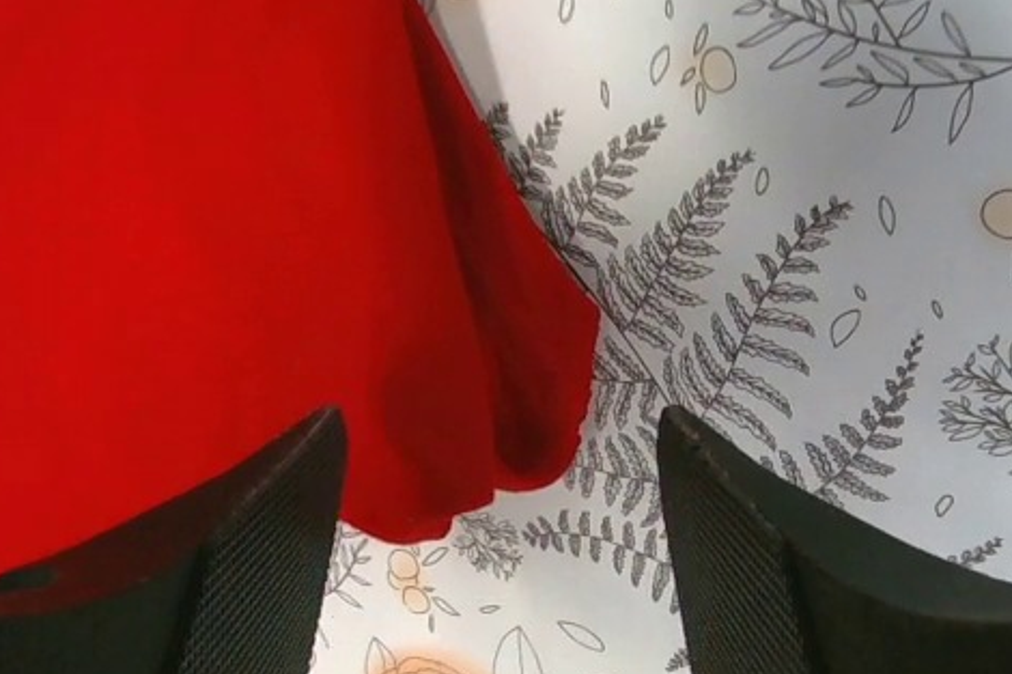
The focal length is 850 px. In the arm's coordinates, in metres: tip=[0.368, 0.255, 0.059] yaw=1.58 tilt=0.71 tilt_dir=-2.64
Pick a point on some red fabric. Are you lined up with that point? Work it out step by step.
Red fabric: pixel (164, 188)
Going straight down, the gripper lands at: (564, 364)
Error right in the picture: about -0.092 m
Error up in the picture: about 0.036 m
Picture right, in the arm's axes = (cos(yaw), sin(yaw)) = (cos(1.58), sin(1.58)) = (-0.009, 1.000)
Picture up, in the arm's axes = (-sin(yaw), cos(yaw)) = (-1.000, -0.009)
Move = error right * picture right + error up * picture up = -0.092 * (-0.009, 1.000) + 0.036 * (-1.000, -0.009) = (-0.035, -0.092) m
Goal = tip + move = (0.368, 0.255) + (-0.035, -0.092) = (0.333, 0.163) m
Distance to move = sqrt((-0.035)^2 + (-0.092)^2) = 0.098 m
Lined up (within 0.02 m)? 0.098 >= 0.02, so no
